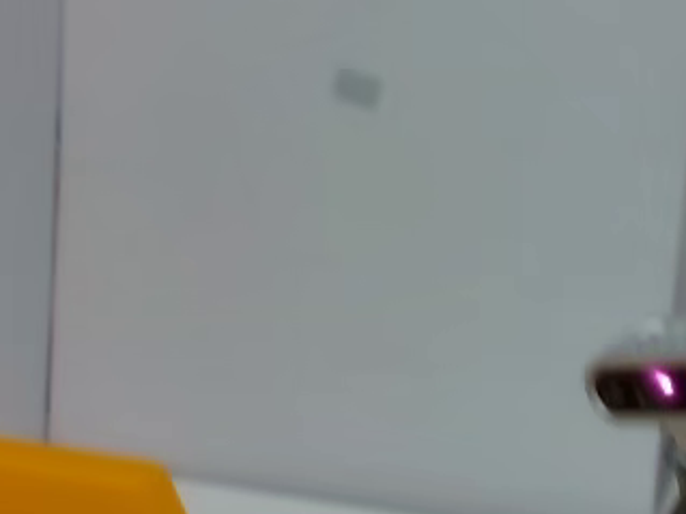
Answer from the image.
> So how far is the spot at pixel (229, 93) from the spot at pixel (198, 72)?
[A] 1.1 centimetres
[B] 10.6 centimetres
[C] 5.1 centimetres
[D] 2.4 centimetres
[D]
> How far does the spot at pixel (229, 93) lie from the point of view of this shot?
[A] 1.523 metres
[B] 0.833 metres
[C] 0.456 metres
[B]
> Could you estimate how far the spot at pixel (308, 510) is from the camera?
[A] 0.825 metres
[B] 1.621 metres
[A]
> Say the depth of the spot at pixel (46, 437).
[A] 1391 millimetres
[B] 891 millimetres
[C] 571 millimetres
[B]
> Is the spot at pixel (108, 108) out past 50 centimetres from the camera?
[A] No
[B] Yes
[B]
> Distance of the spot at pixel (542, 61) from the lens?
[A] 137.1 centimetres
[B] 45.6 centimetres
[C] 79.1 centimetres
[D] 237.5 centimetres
[C]
